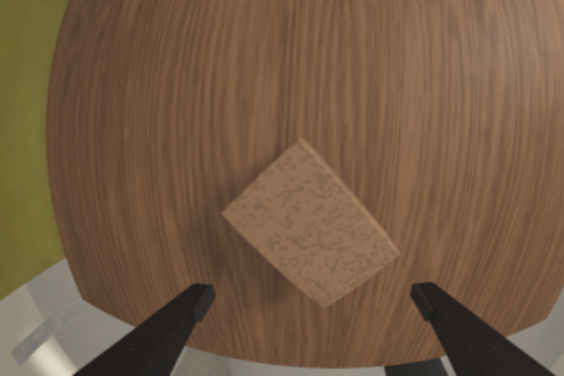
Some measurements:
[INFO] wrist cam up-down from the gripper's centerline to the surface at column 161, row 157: Up 0.05 m
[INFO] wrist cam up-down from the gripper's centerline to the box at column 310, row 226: Up 0.02 m
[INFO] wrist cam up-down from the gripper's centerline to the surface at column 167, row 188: Up 0.03 m
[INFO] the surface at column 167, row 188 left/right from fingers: Left 0.11 m
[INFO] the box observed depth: 0.11 m
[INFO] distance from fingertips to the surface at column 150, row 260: 0.16 m
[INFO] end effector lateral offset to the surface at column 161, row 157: Left 0.11 m
